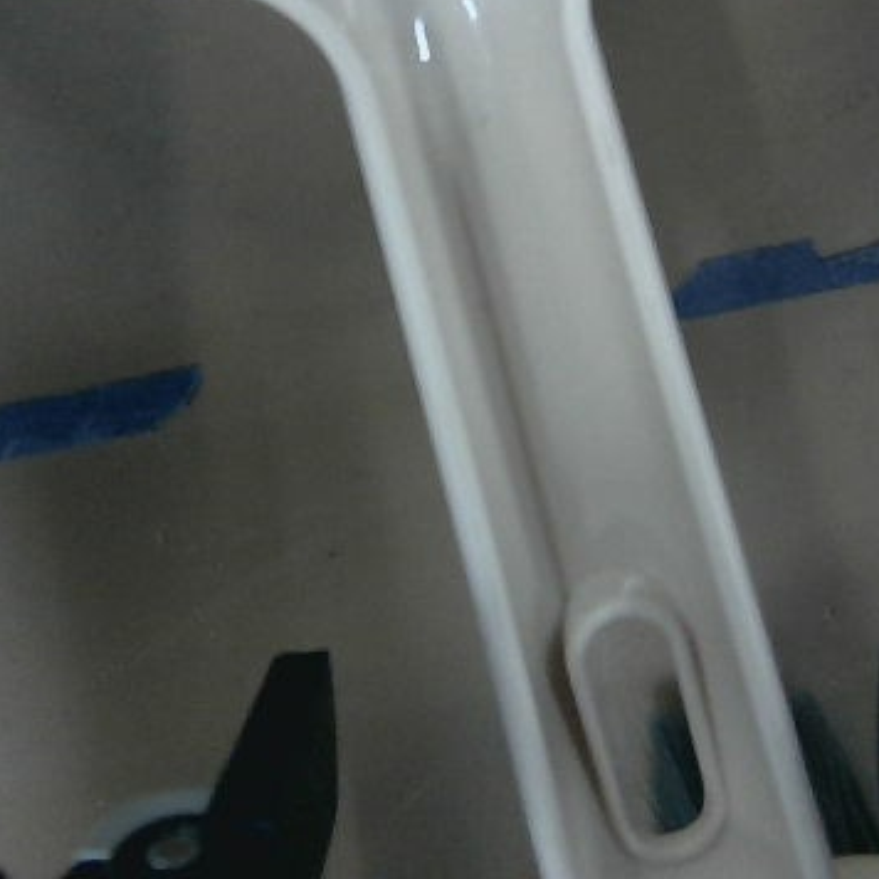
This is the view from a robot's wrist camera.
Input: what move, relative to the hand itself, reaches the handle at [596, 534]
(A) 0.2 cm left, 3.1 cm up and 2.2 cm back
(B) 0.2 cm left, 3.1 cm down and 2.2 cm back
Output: (A) 0.2 cm left, 3.1 cm up and 2.2 cm back
